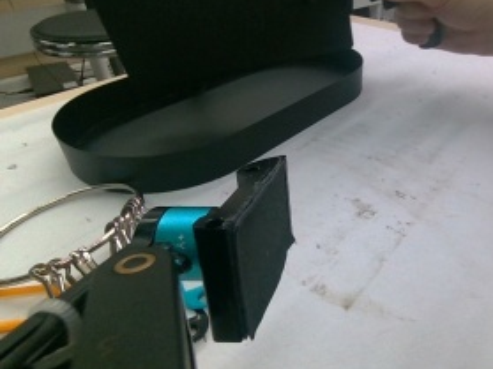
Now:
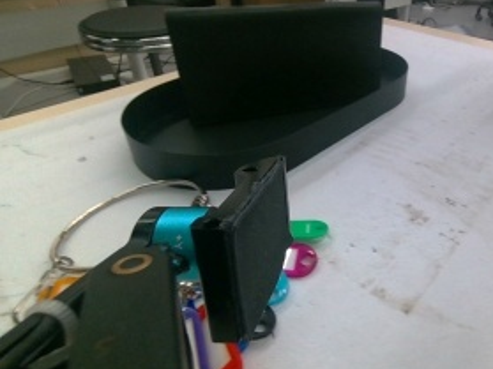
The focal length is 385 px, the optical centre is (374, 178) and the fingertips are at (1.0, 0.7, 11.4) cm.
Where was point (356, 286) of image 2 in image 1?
[296, 284]
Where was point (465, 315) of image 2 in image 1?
[407, 307]
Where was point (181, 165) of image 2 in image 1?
[118, 168]
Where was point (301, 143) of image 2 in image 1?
[251, 141]
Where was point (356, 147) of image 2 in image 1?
[306, 143]
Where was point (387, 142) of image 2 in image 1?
[339, 137]
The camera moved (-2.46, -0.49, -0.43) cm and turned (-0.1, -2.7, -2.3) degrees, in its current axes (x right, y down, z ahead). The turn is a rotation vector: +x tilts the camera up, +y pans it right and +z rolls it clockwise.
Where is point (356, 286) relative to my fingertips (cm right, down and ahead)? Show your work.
In image 1: (296, 284)
Lens distortion: small
Corrected for the turn = (296, 284) rotated by (0.1, 2.7, 2.3) degrees = (311, 280)
Parallax in x = 311 - 356 = -45 px
Pixels from centre = 311 - 374 = -63 px
Depth = (focal length * move right - pixels from centre * move ahead) / parallax = (385 * (-2.46) - (-63) * (-0.43)) / (-45) = (-947.1 - 27.09) / (-45) = -974.19 / (-45) = 21.6 cm
Right of the camera = (x - centre x) * depth / focal length = (356 - 374) * 21.6 / 385 = -1.0 cm
Down from the camera = (y - centre y) * depth / focal length = (286 - 178) * 21.6 / 385 = 6.1 cm
From the fingertips = (right, down, depth) - fingertips = (-1.0, 6.1, 21.6) - (1.0, 0.7, 11.4) = (-2.0, 5.4, 10.2) cm
Between the fingers? no
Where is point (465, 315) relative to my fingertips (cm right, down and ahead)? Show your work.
In image 1: (407, 307)
Lens distortion: small
Corrected for the turn = (407, 307) rotated by (0.1, 2.7, 2.3) degrees = (420, 308)
Parallax in x = 420 - 465 = -45 px
Pixels from centre = 420 - 374 = 46 px
Depth = (focal length * move right - pixels from centre * move ahead) / parallax = (385 * (-2.46) - 46 * (-0.43)) / (-45) = (-947.1 - (-19.78)) / (-45) = -927.32 / (-45) = 20.6 cm
Right of the camera = (x - centre x) * depth / focal length = (465 - 374) * 20.6 / 385 = 4.9 cm
Down from the camera = (y - centre y) * depth / focal length = (315 - 178) * 20.6 / 385 = 7.3 cm
From the fingertips = (right, down, depth) - fingertips = (4.9, 7.3, 20.6) - (1.0, 0.7, 11.4) = (3.9, 6.6, 9.2) cm
Between the fingers? no
